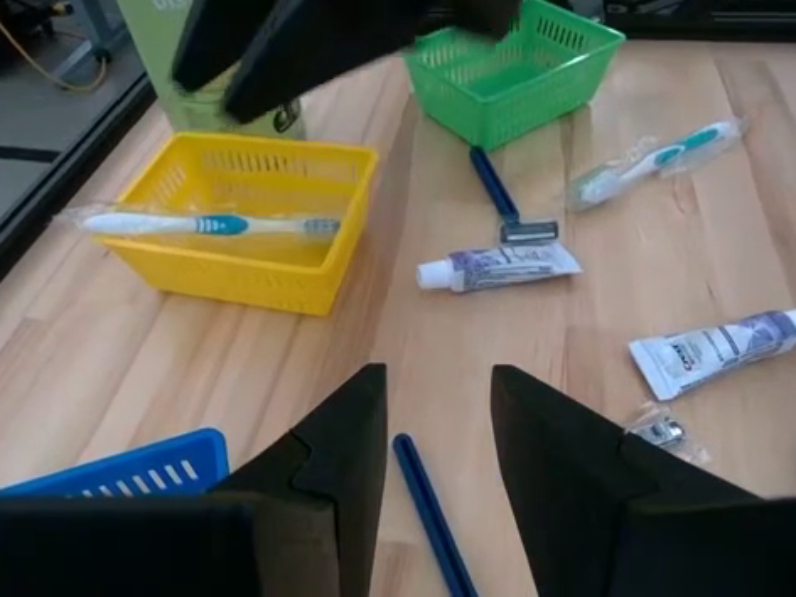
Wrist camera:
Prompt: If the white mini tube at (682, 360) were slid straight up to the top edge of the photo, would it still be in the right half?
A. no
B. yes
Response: B

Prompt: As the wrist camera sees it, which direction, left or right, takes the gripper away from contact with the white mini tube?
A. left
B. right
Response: A

